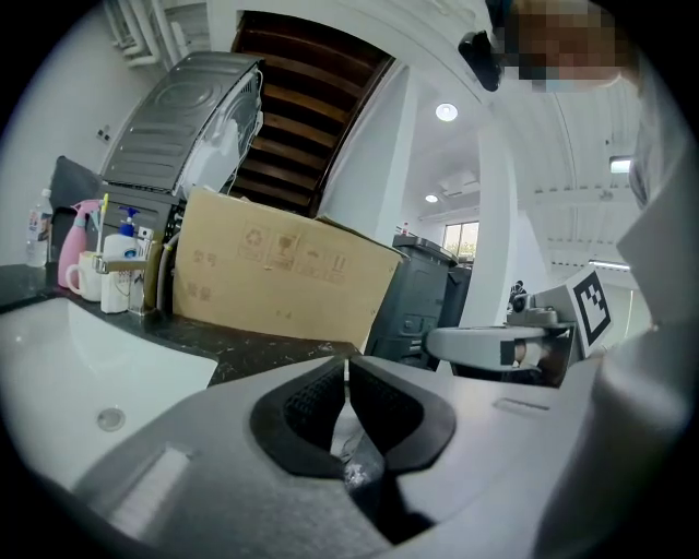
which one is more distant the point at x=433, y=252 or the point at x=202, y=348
the point at x=433, y=252
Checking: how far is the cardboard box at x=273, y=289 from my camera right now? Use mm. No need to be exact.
about 329 mm
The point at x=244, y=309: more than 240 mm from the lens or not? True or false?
true
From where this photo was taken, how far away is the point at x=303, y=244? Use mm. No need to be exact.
about 326 mm
